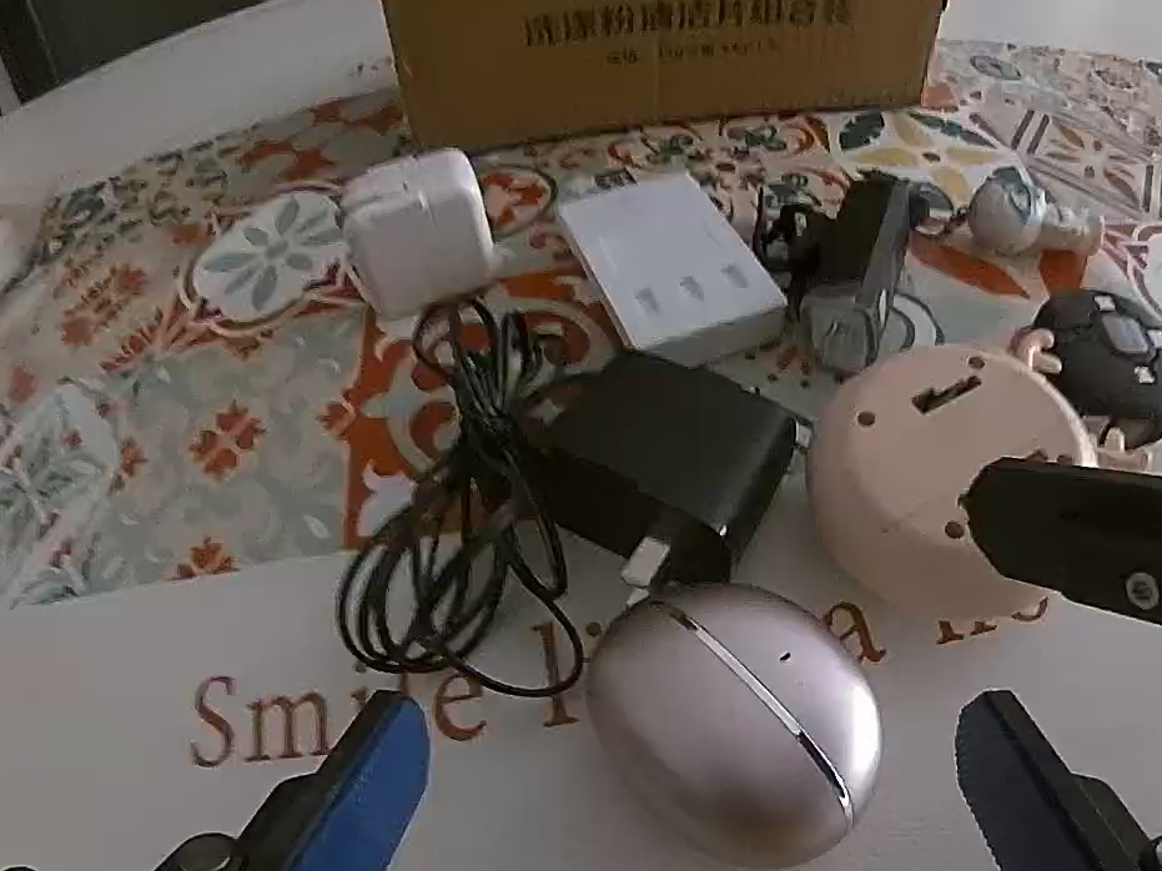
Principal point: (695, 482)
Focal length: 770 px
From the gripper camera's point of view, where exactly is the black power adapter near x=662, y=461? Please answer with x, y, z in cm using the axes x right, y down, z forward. (-0.7, -0.8, 17.0)
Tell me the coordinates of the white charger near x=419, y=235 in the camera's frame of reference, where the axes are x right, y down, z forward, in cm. (-8.4, -8.1, 21.8)
